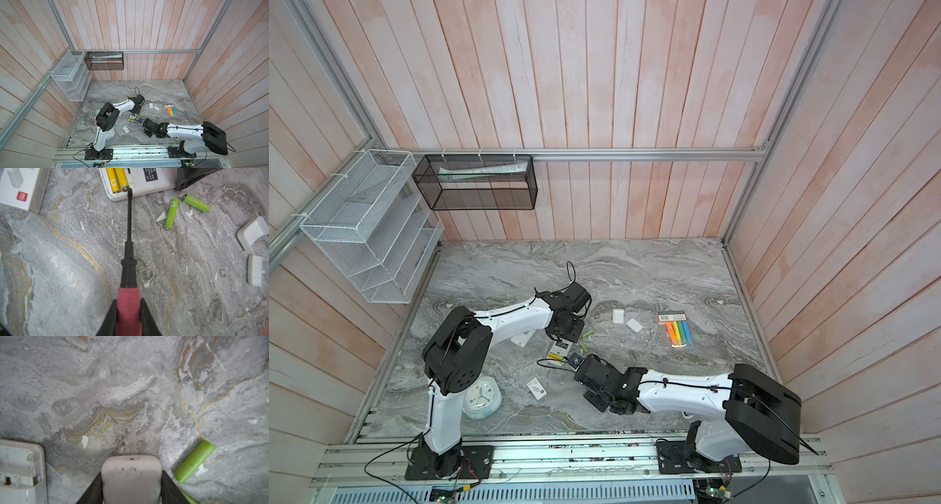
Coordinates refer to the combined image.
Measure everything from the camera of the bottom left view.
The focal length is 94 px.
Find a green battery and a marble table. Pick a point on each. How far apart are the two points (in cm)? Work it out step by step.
Green battery: pixel (194, 461), depth ≈ 8.3 cm
Marble table: pixel (116, 386), depth ≈ 8.6 cm
Difference across the image ≈ 9.4 cm
Depth difference = 8.6 − 8.3 = 0.3 cm
Distance = √(difference across the image² + depth difference²) = √(9.4² + 0.3²) = 9.4 cm
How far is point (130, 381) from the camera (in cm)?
8.4
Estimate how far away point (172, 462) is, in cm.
9.4
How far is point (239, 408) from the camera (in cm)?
8.2
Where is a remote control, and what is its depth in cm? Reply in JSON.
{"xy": [131, 478], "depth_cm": 7.8}
